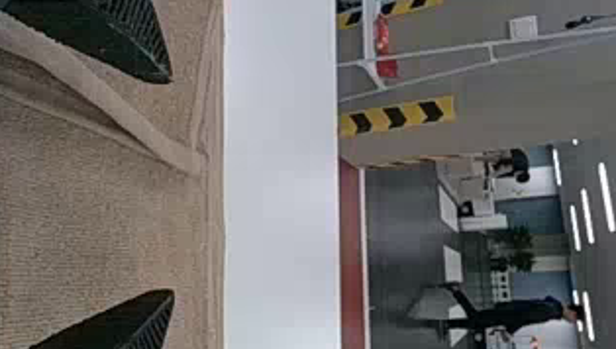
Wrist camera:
Q: Locate the towel and estimate the distance from the camera (feet).
A: <104, 236>, 0.7 ft
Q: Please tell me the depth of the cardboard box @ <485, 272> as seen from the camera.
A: Not in the image
Q: Distance of the spot at pixel <587, 69> from the lens?
A: 5.9 ft
Q: What's the depth of the spot at pixel <365, 295> in this frame?
A: 9.4 ft
